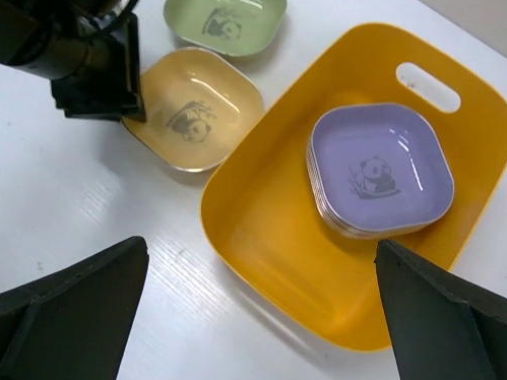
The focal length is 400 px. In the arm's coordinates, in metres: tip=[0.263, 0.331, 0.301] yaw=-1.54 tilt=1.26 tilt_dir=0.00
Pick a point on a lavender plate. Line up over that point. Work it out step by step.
Lavender plate: at (384, 174)
Where the gripper would land: (244, 319)
Error right in the picture ~ 0.152 m
Error up in the picture ~ 0.157 m
Picture right, in the arm's axes = (cos(yaw), sin(yaw)) = (cos(-1.54), sin(-1.54)) = (0.031, -1.000)
Picture up, in the arm's axes = (-sin(yaw), cos(yaw)) = (1.000, 0.031)
Move = error right * picture right + error up * picture up = 0.152 * (0.031, -1.000) + 0.157 * (1.000, 0.031) = (0.162, -0.147) m
Goal = tip + move = (0.263, 0.331) + (0.162, -0.147) = (0.425, 0.184) m
Length of the move = sqrt(0.162**2 + (-0.147)**2) = 0.219 m
Lined up before the move (within 0.02 m)? 0.219 >= 0.02, so no
